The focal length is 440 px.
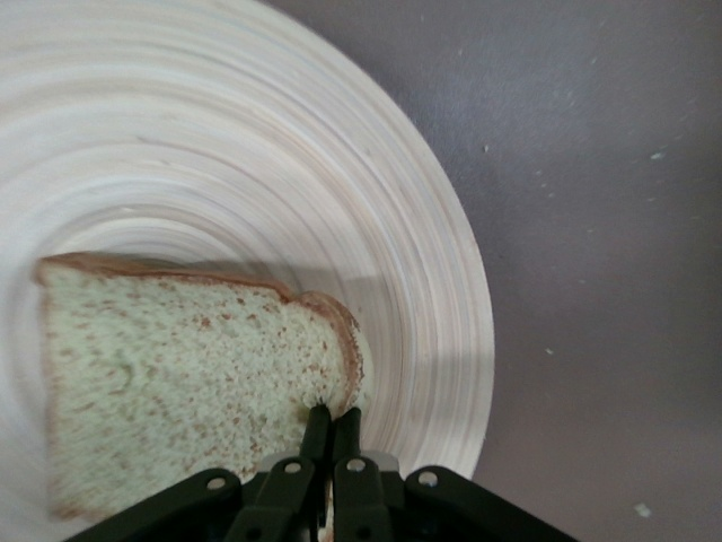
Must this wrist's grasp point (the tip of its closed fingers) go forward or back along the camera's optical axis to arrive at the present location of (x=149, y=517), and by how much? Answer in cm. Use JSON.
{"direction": "back", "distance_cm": 6.7}

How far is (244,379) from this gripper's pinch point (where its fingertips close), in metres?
0.04

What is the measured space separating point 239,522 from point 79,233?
145 mm

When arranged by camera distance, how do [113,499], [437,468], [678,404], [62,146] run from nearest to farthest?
1. [437,468]
2. [62,146]
3. [113,499]
4. [678,404]

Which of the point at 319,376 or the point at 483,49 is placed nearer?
the point at 319,376

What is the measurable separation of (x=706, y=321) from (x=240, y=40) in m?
0.25

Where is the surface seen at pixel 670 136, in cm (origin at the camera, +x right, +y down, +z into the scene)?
(14.5, -6.4, 20.4)

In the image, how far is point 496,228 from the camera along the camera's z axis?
0.683 ft

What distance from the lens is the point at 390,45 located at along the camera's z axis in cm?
19.1

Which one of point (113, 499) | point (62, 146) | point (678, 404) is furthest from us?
point (678, 404)

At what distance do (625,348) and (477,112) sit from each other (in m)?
0.14

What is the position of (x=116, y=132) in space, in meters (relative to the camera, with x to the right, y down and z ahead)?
(-0.095, -0.054, 0.166)

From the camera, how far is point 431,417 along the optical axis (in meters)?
0.18

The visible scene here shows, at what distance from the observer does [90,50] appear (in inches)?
6.08

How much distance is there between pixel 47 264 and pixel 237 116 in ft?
0.33

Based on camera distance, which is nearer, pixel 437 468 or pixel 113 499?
pixel 437 468

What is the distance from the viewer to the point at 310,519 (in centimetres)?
11.4

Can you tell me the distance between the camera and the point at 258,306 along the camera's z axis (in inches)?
6.84

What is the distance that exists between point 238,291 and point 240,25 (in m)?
0.10

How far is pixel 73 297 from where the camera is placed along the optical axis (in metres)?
0.18

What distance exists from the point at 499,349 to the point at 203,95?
17.5cm

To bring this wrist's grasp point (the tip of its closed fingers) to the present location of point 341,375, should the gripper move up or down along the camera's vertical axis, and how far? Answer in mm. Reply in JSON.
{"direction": "up", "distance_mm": 20}

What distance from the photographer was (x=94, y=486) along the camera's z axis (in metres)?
0.19

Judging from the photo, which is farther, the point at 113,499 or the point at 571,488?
the point at 571,488

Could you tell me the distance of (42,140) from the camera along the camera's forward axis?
166 mm

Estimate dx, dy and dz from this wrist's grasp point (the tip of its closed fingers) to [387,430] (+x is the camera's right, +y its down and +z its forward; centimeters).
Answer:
(2.1, 0.7, 1.9)

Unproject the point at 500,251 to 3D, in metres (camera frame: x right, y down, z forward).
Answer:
(0.066, -0.010, 0.210)
